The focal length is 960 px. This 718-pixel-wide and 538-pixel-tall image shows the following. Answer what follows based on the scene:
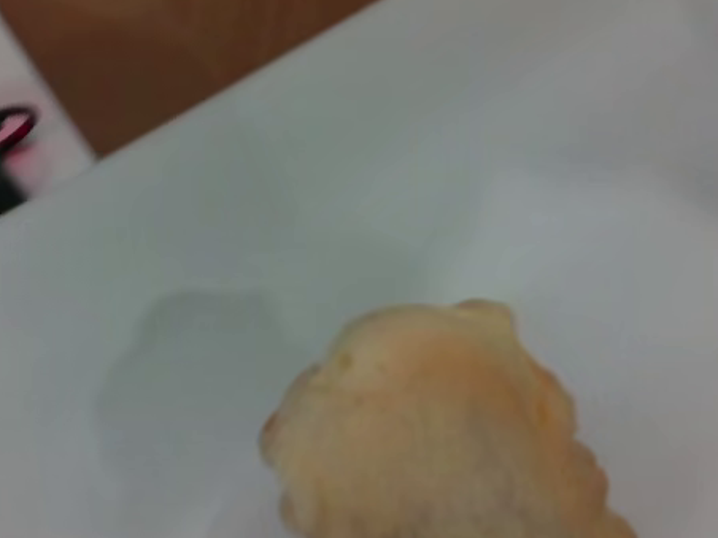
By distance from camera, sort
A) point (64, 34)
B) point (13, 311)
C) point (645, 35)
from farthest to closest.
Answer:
point (64, 34) → point (645, 35) → point (13, 311)

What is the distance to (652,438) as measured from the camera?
11.57 inches

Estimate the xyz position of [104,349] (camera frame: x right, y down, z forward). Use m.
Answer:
(-0.064, 0.020, 0.239)

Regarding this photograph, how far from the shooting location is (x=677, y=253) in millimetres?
314

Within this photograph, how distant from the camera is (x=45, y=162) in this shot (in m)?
0.726

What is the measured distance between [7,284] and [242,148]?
73 mm

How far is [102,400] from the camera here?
235mm

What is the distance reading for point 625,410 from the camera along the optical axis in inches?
11.52

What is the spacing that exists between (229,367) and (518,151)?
0.115 m

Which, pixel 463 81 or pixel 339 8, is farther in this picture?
pixel 339 8

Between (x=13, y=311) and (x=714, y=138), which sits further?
(x=714, y=138)

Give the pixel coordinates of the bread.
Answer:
(474,502)

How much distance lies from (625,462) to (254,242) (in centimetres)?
12.8

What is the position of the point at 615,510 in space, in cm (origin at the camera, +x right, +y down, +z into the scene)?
(7.5, 7.0, 28.3)

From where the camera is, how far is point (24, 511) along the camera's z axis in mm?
223

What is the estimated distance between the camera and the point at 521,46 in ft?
1.018

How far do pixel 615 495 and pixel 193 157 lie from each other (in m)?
0.156

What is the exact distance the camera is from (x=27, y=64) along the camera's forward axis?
742 mm
